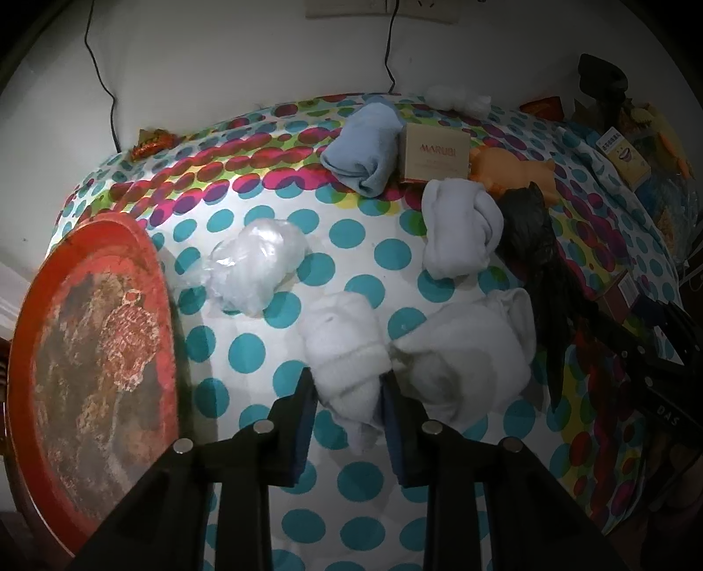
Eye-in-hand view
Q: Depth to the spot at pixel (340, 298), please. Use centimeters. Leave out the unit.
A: 12.2
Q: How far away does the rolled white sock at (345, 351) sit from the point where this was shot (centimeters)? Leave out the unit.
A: 10.4
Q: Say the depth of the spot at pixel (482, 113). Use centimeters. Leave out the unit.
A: 22.0
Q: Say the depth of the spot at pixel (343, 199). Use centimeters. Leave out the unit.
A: 19.2
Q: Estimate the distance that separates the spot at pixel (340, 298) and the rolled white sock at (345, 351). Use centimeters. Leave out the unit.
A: 2.7
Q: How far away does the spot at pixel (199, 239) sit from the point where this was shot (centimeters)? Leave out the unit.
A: 18.5
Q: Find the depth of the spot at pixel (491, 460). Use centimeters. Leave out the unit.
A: 5.9
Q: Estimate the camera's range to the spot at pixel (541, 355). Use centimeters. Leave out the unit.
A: 14.1
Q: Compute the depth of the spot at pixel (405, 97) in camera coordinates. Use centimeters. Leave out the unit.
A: 25.4
